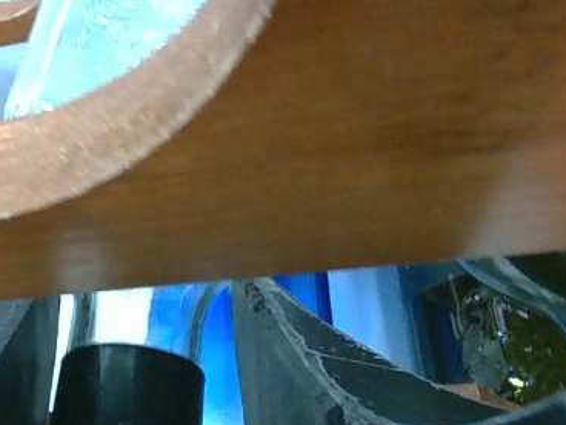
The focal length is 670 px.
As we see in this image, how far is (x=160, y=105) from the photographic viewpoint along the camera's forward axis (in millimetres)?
59

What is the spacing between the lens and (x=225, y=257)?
0.232 feet

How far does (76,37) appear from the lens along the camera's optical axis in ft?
0.396

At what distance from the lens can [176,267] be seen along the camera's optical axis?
7.2 centimetres

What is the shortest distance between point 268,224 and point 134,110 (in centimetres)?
1.7

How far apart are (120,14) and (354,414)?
89mm

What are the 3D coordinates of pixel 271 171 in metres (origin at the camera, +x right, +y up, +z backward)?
(-0.001, 0.004, -0.061)

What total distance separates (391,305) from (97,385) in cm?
17.2

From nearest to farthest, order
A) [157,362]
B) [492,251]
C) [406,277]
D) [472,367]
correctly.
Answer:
[492,251] → [157,362] → [472,367] → [406,277]

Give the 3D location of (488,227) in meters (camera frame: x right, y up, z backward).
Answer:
(0.019, -0.001, -0.069)

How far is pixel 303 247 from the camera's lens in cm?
7.0

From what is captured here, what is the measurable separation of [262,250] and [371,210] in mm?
12

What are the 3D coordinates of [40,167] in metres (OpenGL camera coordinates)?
(-0.025, 0.005, -0.066)

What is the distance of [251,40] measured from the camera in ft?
0.162

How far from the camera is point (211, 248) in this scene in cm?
6.9

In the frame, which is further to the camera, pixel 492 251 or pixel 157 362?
pixel 157 362

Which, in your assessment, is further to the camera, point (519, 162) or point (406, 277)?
point (406, 277)

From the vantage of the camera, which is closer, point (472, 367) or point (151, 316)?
point (151, 316)

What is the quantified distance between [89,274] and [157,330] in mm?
42

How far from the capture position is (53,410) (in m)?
0.107

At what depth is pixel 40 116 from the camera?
0.071 meters

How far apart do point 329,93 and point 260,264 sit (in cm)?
2.4

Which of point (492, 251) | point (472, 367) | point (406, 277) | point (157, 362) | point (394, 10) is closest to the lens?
point (394, 10)
